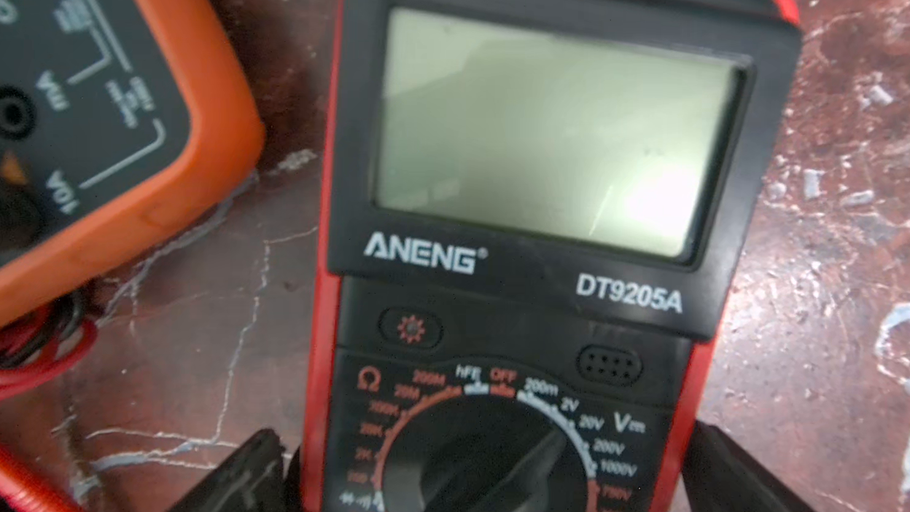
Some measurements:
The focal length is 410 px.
Which way should you move, and how far in each direction, so you point directly at the orange-cased multimeter @ 78,125?
Shift 8.0cm to the left and 6.5cm up.
does the gripper's pointing line pass within 5cm of the red-and-black multimeter @ 565,66
no
After a 3cm push forward along its pointing axis, is the end effector still shy of the orange-cased multimeter @ 78,125?
no
What is the depth gap between the gripper fingertips and the red-and-black multimeter @ 565,66, along the approach direction only?
Estimated 1.1cm.
